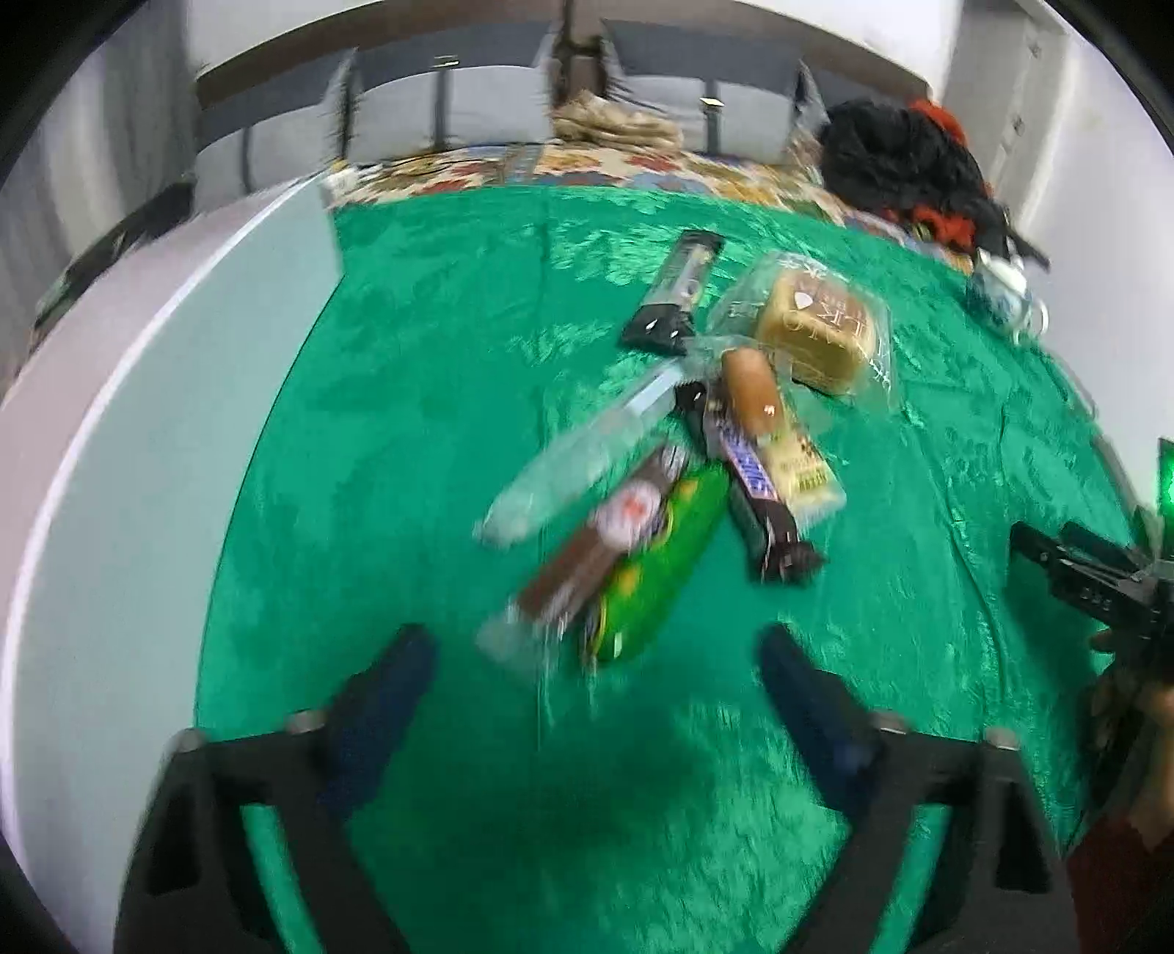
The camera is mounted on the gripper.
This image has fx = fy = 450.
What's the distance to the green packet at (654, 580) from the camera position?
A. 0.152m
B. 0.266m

A

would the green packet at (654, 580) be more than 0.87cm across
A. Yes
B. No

A

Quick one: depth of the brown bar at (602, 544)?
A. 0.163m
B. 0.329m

A

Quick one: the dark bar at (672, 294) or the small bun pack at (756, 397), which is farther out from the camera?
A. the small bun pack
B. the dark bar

B

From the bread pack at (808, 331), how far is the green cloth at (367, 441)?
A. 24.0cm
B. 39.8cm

A

